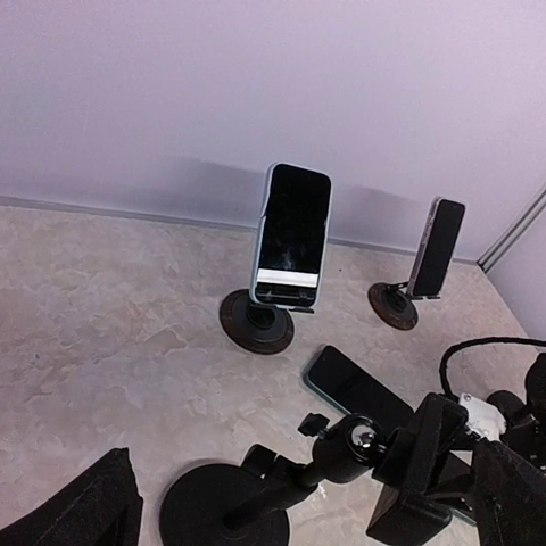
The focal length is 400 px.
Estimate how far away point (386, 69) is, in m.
0.493
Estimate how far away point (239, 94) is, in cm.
45.9
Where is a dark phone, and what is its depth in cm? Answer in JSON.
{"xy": [348, 387], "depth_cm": 45.9}
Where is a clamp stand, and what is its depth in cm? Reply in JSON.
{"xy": [262, 329], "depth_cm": 46.1}
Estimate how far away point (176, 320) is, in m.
0.425
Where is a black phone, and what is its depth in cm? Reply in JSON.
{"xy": [295, 218], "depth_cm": 41.3}
